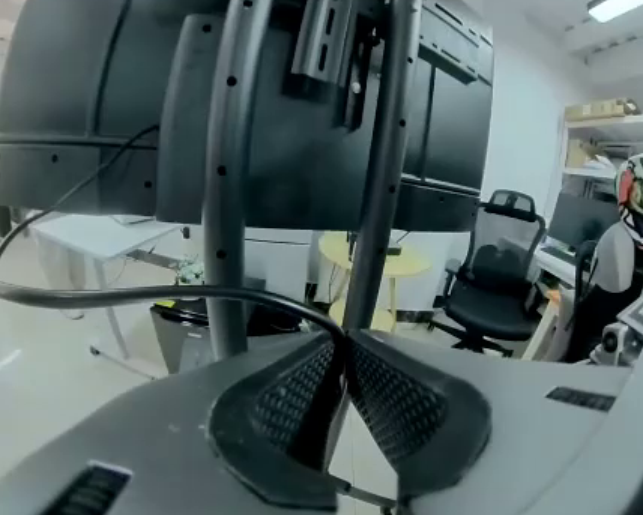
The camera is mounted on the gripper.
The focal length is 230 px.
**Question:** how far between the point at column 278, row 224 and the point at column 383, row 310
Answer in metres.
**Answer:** 1.32

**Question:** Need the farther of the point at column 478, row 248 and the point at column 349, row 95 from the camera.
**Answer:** point at column 478, row 248

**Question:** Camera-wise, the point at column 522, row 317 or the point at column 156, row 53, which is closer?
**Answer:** point at column 156, row 53

